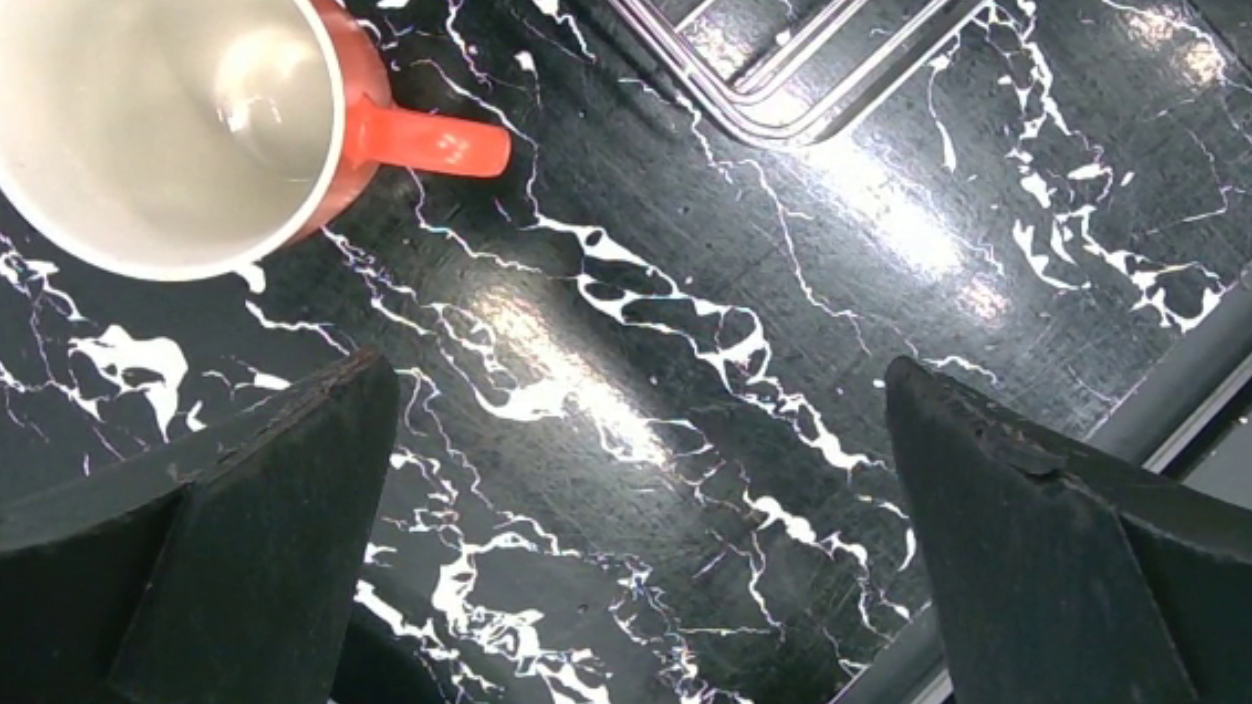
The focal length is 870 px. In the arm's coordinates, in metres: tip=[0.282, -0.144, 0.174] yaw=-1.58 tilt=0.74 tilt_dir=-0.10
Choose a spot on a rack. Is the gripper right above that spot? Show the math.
Rack: pixel (757, 100)
Going straight down, the gripper lands at: (611, 256)
Offset right in the image ≈ 0.050 m
Offset up in the image ≈ 0.056 m
Image right, in the arm's axes = (cos(yaw), sin(yaw)) = (cos(-1.58), sin(-1.58)) = (-0.009, -1.000)
Image up, in the arm's axes = (-sin(yaw), cos(yaw)) = (1.000, -0.009)
Move = offset right × image right + offset up × image up = 0.050 × (-0.009, -1.000) + 0.056 × (1.000, -0.009) = (0.056, -0.051) m
Goal = tip + move = (0.282, -0.144) + (0.056, -0.051) = (0.338, -0.195) m
Length of the move = √(0.056² + (-0.051)²) = 0.076 m
Lined up (within 0.02 m)? 0.076 ≥ 0.02, so no
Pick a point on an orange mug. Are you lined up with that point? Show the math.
Orange mug: pixel (182, 109)
Going straight down, the gripper lands at: (611, 256)
Offset right in the image ≈ -0.136 m
Offset up in the image ≈ 0.049 m
Image right, in the arm's axes = (cos(yaw), sin(yaw)) = (cos(-1.58), sin(-1.58)) = (-0.009, -1.000)
Image up, in the arm's axes = (-sin(yaw), cos(yaw)) = (1.000, -0.009)
Move = offset right × image right + offset up × image up = -0.136 × (-0.009, -1.000) + 0.049 × (1.000, -0.009) = (0.050, 0.136) m
Goal = tip + move = (0.282, -0.144) + (0.050, 0.136) = (0.332, -0.008) m
Length of the move = √(0.050² + 0.136²) = 0.145 m
Lined up (within 0.02 m)? 0.145 ≥ 0.02, so no
